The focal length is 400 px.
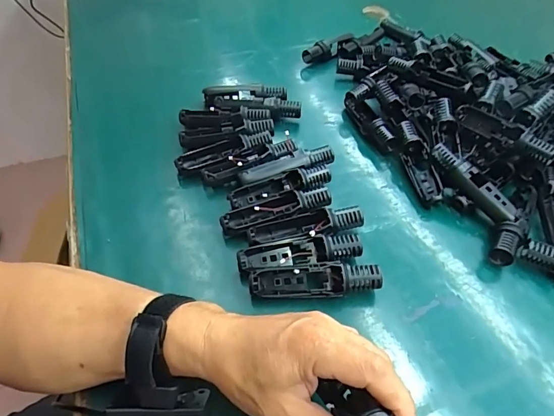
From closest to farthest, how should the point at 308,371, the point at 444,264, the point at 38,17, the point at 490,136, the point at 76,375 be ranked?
the point at 308,371, the point at 76,375, the point at 444,264, the point at 490,136, the point at 38,17

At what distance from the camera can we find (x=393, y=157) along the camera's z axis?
527 mm

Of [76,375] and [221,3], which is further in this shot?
[221,3]

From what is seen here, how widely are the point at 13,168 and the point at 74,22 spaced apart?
2.508ft

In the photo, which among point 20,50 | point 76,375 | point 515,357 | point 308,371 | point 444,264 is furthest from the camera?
point 20,50

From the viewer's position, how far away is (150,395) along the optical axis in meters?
0.278

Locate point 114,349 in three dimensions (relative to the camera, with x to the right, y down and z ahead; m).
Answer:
(-0.115, 0.101, 0.284)

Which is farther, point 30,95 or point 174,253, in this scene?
point 30,95

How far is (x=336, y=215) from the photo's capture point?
42.3 centimetres

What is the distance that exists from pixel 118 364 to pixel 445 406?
0.254 metres

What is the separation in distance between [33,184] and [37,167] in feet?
0.234

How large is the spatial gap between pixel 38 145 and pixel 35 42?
0.432m

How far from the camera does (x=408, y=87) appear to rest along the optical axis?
550 mm

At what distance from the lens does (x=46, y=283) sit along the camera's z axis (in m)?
0.311

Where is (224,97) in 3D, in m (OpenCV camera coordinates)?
(-0.076, -0.159, 0.573)

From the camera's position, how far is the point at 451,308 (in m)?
0.378

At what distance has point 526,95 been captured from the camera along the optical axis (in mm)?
505

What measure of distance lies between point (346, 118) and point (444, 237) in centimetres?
23.9

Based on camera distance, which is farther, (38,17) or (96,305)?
(38,17)

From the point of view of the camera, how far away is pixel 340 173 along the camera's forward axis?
1.637 feet

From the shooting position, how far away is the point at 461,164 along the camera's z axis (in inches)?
17.58

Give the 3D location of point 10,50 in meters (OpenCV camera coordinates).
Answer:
(-0.891, -0.527, 1.336)

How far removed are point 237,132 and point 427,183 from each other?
241 millimetres
